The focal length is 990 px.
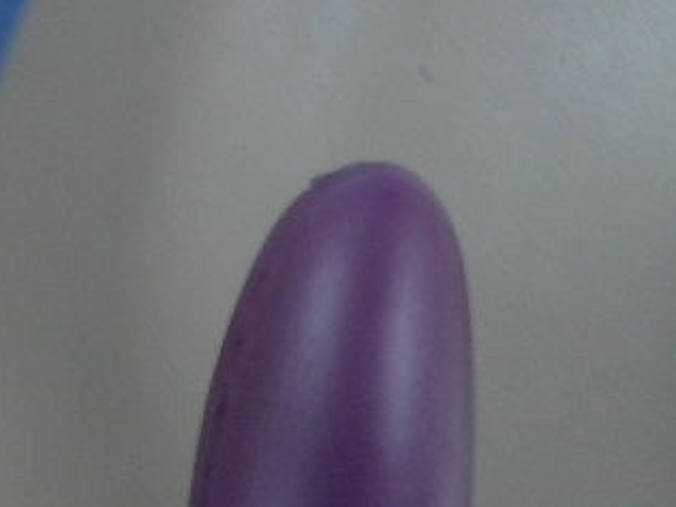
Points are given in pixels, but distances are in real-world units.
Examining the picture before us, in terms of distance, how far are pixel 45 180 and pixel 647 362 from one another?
192 mm

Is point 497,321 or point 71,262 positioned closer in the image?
point 71,262

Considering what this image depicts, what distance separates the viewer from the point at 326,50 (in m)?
0.296

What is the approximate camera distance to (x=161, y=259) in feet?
0.935

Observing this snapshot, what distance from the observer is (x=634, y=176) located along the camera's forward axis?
1.045 feet

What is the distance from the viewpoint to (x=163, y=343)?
0.936 ft

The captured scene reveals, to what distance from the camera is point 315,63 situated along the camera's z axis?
0.970 feet

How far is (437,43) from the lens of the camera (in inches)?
11.98

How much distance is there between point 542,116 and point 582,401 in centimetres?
8.9

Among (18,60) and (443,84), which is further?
(443,84)

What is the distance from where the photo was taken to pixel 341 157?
0.298 meters

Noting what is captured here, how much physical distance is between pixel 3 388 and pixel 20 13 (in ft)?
0.350

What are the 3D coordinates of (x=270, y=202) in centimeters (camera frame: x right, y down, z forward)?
(-2.0, -1.5, 29.3)

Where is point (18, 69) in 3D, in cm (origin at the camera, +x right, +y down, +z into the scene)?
(-9.1, -5.2, 27.6)

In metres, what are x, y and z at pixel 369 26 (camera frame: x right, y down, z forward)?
(0.009, -0.068, 0.300)

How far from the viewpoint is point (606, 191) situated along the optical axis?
31.6 centimetres

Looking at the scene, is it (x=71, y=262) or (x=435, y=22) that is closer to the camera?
(x=71, y=262)

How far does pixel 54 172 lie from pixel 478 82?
13.0 cm

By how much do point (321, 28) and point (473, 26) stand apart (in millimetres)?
47

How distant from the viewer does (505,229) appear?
1.014ft

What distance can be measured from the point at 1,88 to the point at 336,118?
0.321 ft
